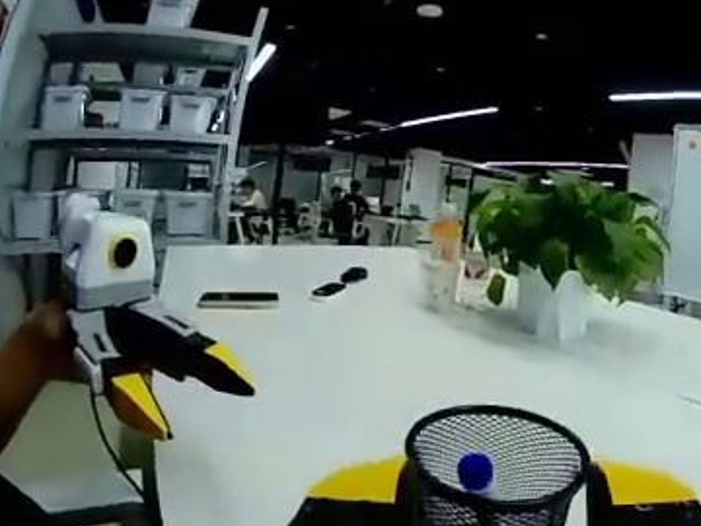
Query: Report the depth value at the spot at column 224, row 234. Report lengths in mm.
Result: 2080 mm
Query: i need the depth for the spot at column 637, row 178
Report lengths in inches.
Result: 153.7 in
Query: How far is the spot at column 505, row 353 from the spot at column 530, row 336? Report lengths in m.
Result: 0.123 m
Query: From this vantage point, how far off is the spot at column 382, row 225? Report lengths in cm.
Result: 541.2 cm
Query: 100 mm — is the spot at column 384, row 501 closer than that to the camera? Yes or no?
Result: yes
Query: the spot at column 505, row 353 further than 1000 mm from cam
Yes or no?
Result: no
